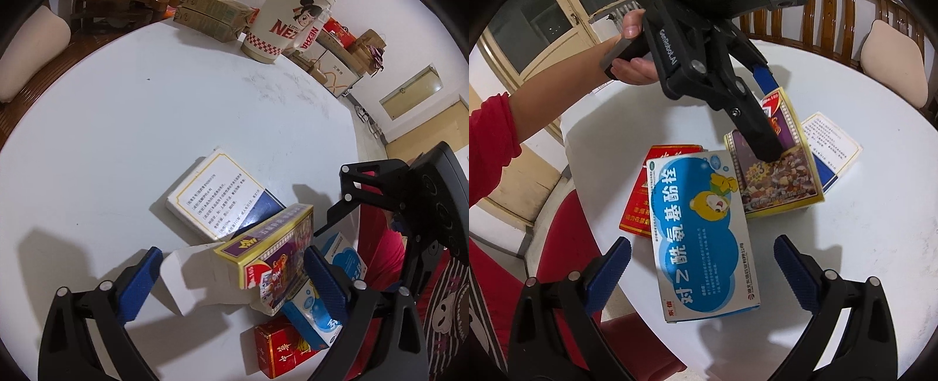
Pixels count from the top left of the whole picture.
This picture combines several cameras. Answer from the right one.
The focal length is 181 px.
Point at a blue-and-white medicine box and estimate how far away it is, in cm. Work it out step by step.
Pixel: (700, 234)
Opposite edges: (652, 243), (746, 228)
Apparent size = sqrt((746 - 652)^2 + (243 - 228)^2) = 95 px
Real size: about 5.8 cm
Depth = focal length * real size / apparent size = 181 * 5.8 / 95 = 11.1 cm
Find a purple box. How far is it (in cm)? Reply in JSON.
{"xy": [779, 182], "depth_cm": 10.4}
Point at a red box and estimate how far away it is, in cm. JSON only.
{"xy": [642, 201], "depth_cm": 14.7}
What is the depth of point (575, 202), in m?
0.292
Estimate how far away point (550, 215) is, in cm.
106.7
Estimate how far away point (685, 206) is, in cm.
11.0
